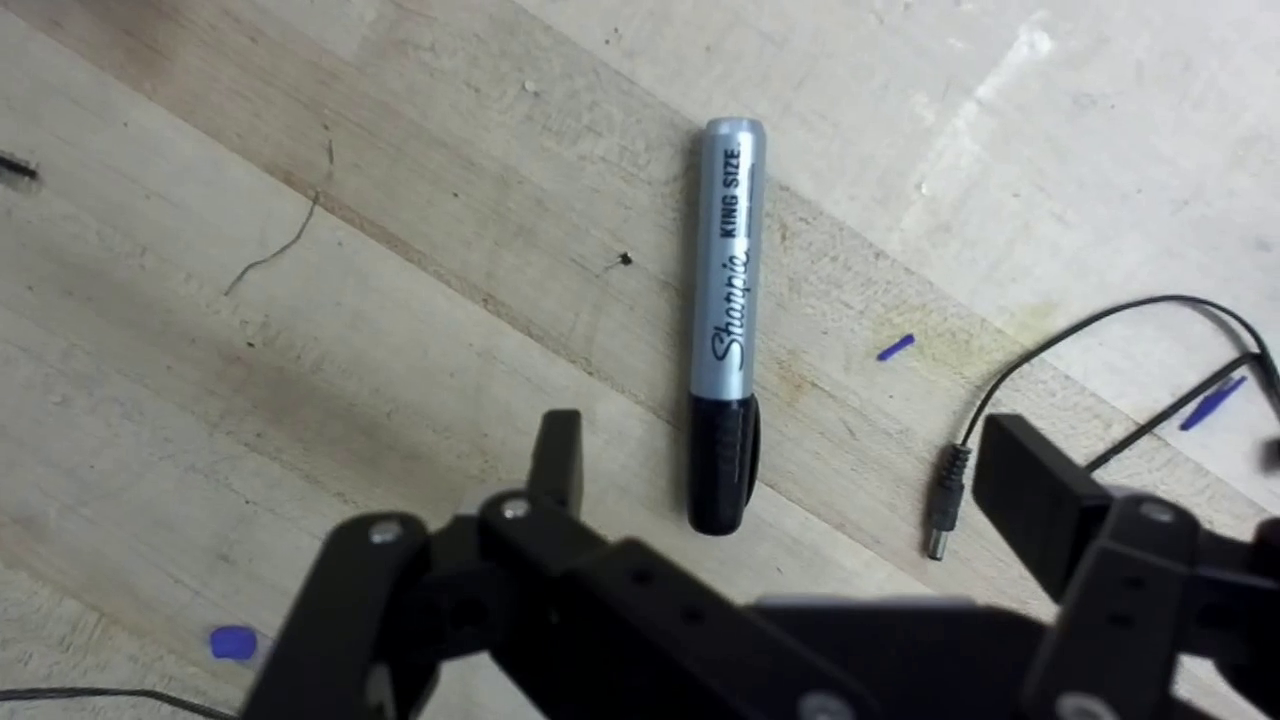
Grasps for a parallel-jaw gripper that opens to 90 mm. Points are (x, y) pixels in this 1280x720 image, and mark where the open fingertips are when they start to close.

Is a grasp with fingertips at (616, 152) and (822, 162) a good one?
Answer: No

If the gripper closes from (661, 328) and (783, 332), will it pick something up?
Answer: Yes

